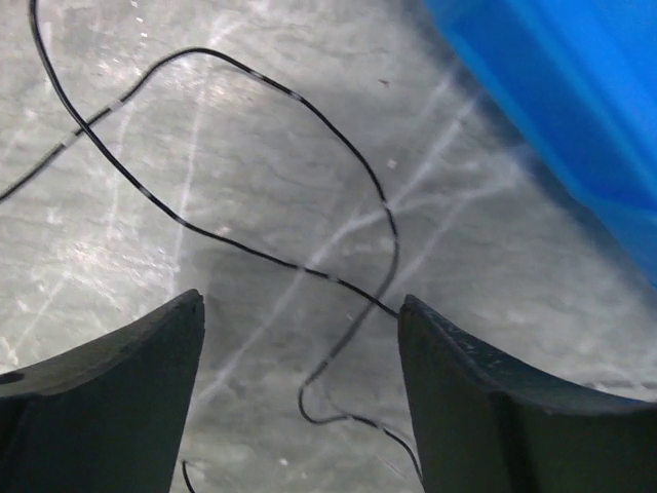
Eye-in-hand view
- Which one is more distant from the lens: the spot at (x=131, y=329) or the spot at (x=430, y=183)?
= spot at (x=430, y=183)
- Which one is more distant from the lens: the spot at (x=497, y=356) or the spot at (x=445, y=308)?
= spot at (x=445, y=308)
- Which one is more distant from the lens: the spot at (x=551, y=136) or the spot at (x=383, y=412)?
= spot at (x=383, y=412)
- What is the true 3D distance from the spot at (x=430, y=183) to the spot at (x=445, y=308)? Answer in cm. Just the number.
= 4.9
